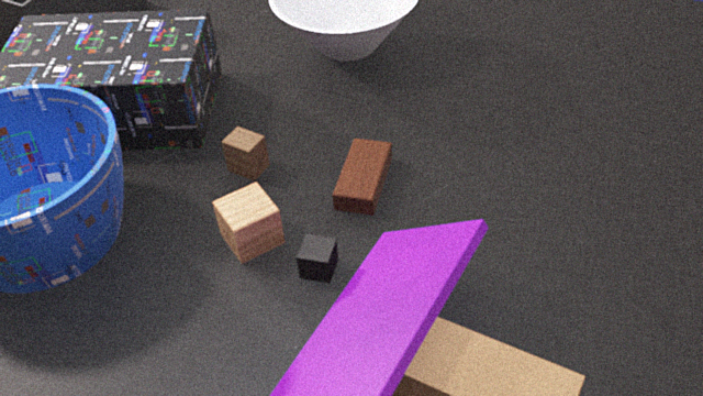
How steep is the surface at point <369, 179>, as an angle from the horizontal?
0 deg.
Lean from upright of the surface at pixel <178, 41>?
90 deg.
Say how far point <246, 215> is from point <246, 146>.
8 centimeters.
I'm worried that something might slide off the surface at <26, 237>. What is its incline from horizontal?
83 deg.
